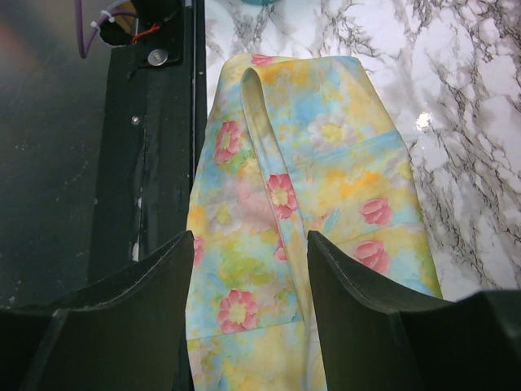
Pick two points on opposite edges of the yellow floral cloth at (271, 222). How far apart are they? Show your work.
Real span ~ 24.5 cm
Opposite edges: (188, 222), (422, 222)
Span in the image = 422 - 188 = 234 px
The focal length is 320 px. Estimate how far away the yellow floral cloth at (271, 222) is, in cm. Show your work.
Depth = focal length * real span / span in the image = 320 * 24.5 / 234 = 33.5 cm
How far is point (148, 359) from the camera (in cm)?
8.9
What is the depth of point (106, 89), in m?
0.456
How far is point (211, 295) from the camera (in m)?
0.340
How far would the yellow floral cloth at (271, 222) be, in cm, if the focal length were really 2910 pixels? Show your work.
Depth = focal length * real span / span in the image = 2910 * 24.5 / 234 = 304.7 cm
